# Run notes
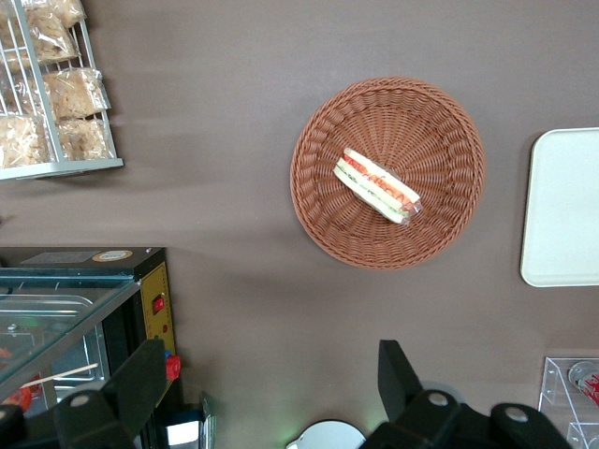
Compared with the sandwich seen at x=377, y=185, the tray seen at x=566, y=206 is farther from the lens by 8 cm.
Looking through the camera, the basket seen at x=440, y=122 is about 55 cm away.
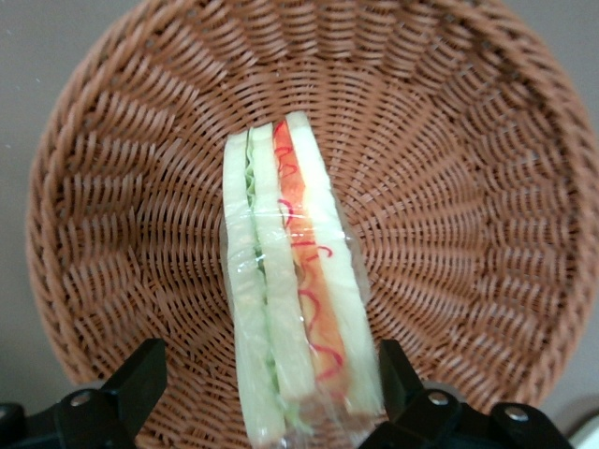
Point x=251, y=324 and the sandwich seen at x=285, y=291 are 2 cm apart.
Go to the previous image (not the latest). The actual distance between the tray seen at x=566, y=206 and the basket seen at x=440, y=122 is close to 27 cm.
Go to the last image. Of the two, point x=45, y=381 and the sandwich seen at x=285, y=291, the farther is point x=45, y=381.
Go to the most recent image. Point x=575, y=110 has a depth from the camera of 18 cm.
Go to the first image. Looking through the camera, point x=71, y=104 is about 55 cm away.
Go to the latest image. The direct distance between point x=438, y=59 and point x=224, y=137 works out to 13 cm.
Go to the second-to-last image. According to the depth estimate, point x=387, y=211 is 50 cm from the camera.
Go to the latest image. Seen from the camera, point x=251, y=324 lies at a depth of 13 cm.
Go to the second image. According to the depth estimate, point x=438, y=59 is 19 cm from the camera.
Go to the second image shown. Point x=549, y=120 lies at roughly 18 cm from the camera.
